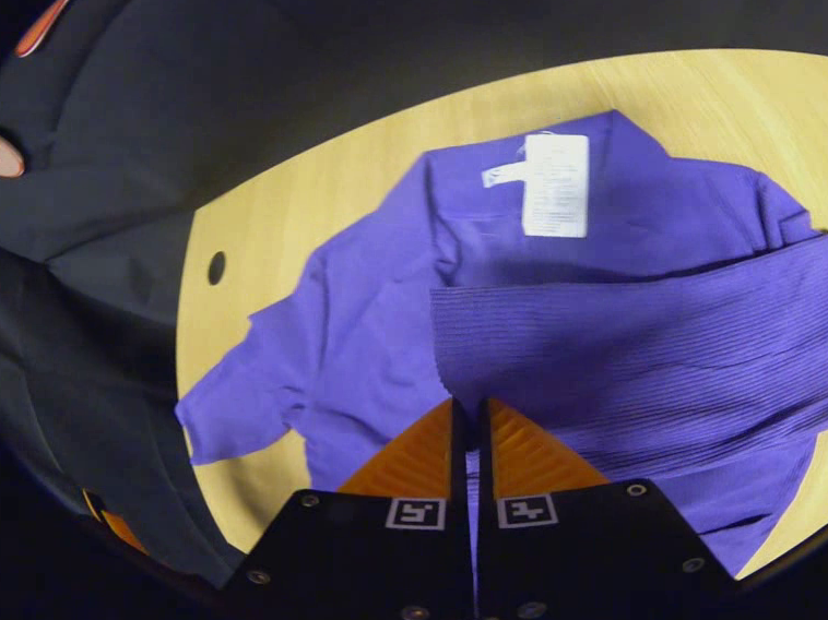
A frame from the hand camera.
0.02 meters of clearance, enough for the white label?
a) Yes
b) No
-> b) No
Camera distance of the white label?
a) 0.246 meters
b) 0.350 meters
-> a) 0.246 meters
